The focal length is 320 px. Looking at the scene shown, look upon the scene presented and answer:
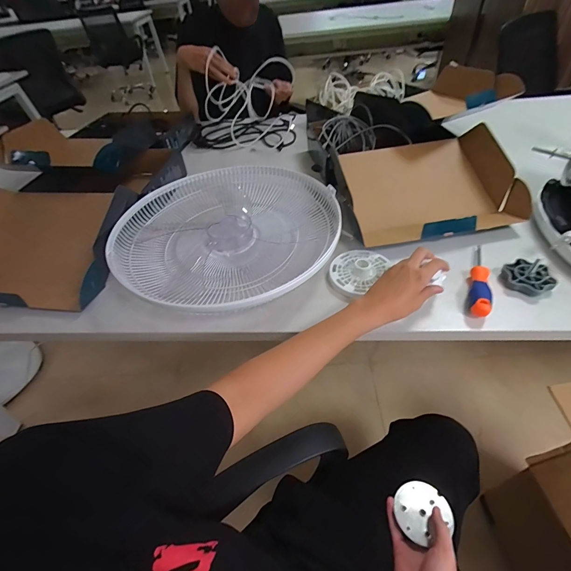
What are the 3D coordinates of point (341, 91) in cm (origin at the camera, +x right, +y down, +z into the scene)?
(18.6, -64.7, 106.4)

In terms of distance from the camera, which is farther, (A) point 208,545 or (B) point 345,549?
(B) point 345,549

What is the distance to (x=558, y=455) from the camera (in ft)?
2.073

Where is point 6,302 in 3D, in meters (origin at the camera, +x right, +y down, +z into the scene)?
(-0.527, 0.032, 0.602)

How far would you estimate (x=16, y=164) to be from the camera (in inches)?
30.99

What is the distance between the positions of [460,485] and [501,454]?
2.104 feet

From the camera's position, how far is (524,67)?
4.278ft

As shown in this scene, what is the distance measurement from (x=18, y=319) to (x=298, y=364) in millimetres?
529

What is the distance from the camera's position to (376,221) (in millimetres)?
689

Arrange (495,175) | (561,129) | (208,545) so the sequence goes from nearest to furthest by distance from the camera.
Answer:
(208,545), (495,175), (561,129)

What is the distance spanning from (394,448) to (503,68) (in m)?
1.493

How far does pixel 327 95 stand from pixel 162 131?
60.2 cm

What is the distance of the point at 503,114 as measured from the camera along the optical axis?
3.967 feet

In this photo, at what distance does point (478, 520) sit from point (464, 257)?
2.830ft

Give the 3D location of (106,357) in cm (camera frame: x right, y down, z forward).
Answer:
(-82.8, 33.1, 147.1)

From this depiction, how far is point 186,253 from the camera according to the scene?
664mm

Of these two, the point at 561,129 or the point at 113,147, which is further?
the point at 561,129

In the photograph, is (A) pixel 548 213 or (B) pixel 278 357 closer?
(B) pixel 278 357

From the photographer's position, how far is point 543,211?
0.641 m

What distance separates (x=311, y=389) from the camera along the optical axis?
115.0cm

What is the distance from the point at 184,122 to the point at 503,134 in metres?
1.207

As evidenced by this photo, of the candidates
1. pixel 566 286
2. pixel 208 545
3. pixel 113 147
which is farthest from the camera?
pixel 113 147

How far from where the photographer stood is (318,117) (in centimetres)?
117.0
